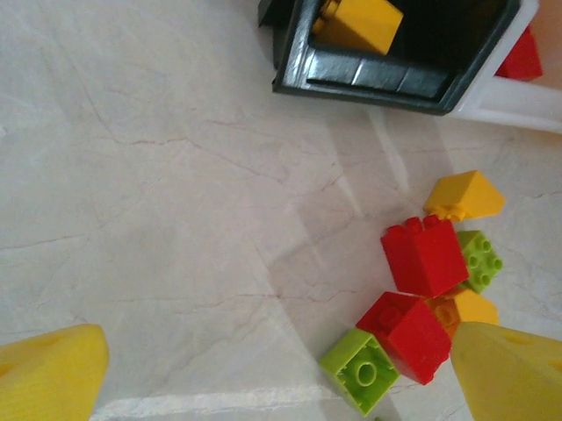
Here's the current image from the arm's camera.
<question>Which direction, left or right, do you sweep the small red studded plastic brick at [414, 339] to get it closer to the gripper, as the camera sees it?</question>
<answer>Left</answer>
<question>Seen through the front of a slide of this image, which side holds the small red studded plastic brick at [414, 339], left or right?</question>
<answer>Right</answer>
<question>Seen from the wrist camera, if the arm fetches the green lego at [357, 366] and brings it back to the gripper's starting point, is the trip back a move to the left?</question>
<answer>Yes</answer>
